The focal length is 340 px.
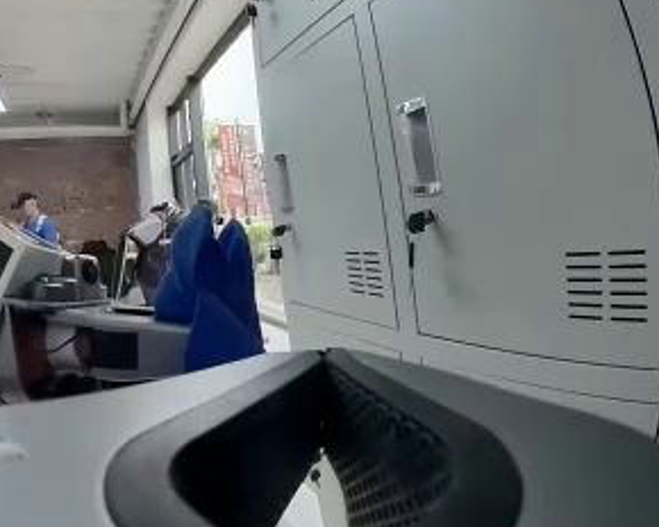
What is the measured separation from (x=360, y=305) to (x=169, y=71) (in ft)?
10.75

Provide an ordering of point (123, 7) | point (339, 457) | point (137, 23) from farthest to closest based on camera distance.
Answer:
point (137, 23), point (123, 7), point (339, 457)

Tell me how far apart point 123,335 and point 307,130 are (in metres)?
0.42

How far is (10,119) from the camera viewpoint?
2888mm

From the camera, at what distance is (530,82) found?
243 mm

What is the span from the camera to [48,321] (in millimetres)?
159

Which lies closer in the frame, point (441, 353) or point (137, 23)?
point (441, 353)

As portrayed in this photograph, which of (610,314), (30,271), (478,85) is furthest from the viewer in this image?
(478,85)

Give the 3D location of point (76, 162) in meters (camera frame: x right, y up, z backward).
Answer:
(-3.116, 1.102, -3.498)

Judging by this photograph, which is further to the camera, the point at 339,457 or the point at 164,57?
the point at 164,57

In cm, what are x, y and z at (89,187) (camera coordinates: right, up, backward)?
(-294.8, 81.5, -363.0)

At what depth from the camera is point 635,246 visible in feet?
0.71

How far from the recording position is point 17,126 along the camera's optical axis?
115.98 inches

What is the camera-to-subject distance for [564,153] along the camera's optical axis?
242 millimetres

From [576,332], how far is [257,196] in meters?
2.27

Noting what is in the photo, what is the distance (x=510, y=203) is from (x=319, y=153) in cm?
29.3

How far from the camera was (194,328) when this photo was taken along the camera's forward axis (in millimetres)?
169

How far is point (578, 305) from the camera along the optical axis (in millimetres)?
265

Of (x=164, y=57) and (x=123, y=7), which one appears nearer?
(x=123, y=7)

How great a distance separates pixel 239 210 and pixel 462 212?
2464 mm

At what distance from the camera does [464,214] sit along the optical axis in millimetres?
333

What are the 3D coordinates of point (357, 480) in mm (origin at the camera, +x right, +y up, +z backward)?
(9, -66, -101)

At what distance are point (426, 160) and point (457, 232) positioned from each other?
3.36 inches
